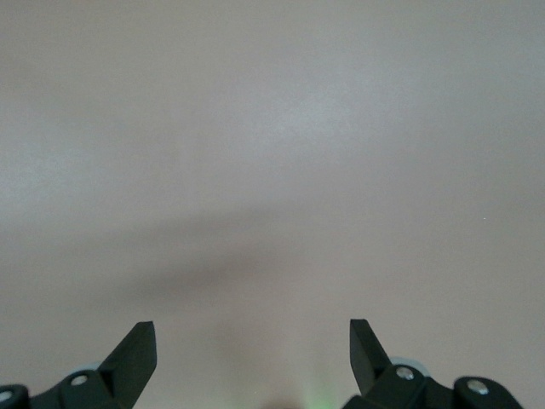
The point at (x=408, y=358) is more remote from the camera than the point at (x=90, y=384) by 59.6 cm.
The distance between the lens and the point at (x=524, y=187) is 64.9 cm.
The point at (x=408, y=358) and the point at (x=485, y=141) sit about 47.2 cm from each other.
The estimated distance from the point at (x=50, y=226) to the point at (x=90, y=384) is 66.9 cm.
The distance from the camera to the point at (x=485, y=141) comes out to 63.4 cm.
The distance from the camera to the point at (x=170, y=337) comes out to 69.1 cm.
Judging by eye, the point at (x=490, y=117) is 62.8 cm from the camera.
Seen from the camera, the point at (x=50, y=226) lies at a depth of 65.1 cm.
